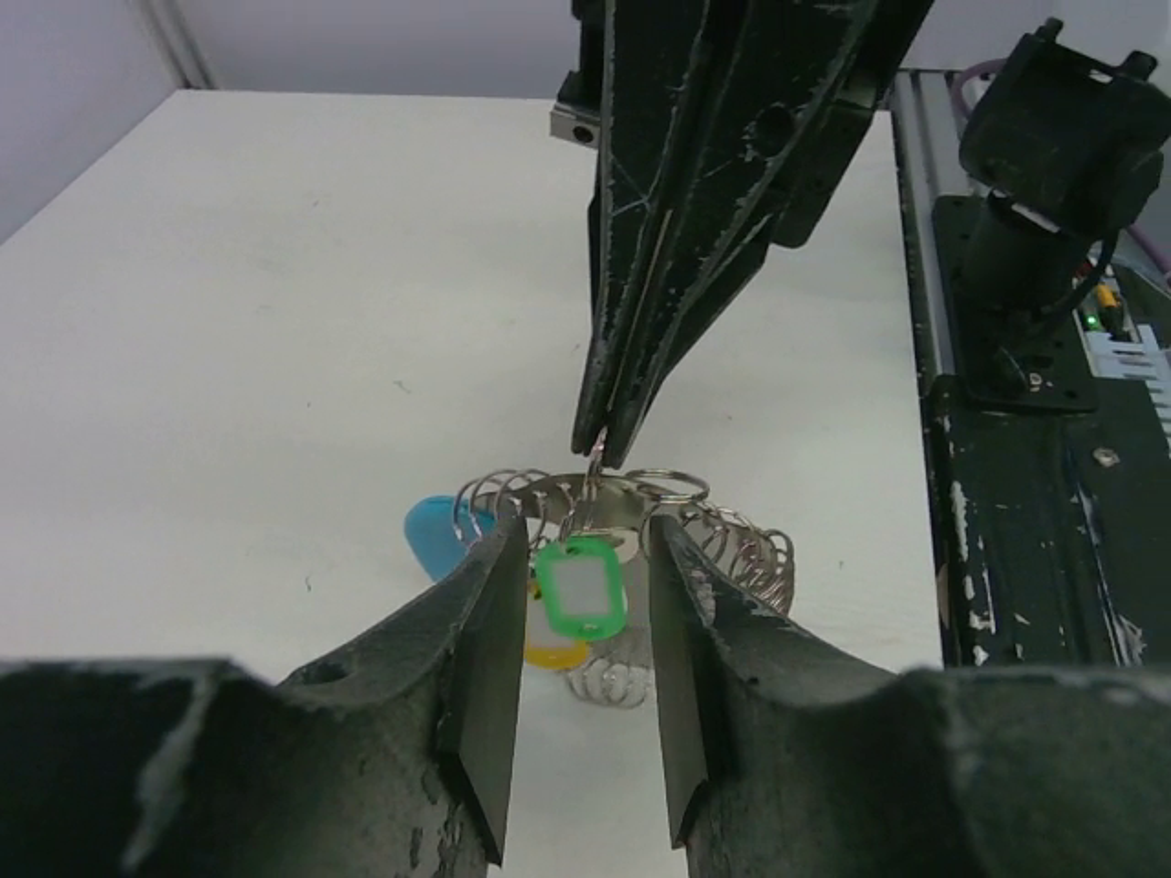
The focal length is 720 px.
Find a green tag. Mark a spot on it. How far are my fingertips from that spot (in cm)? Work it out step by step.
Where the fingertips would meet: at (585, 529), depth ~ 14.9 cm
Green tag: at (579, 571), depth ~ 18.0 cm
Ahead = object depth - fingertip depth = 18.0 - 14.9 = 3.1 cm
Right of the fingertips ~ -0.2 cm
Down from the fingertips ~ 1.5 cm
Total distance = sqrt(ahead**2 + right**2 + down**2) = sqrt(3.1**2 + (-0.2)**2 + 1.5**2) = 3.4 cm
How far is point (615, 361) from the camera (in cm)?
15.7
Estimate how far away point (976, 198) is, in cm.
49.8
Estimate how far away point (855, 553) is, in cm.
35.1
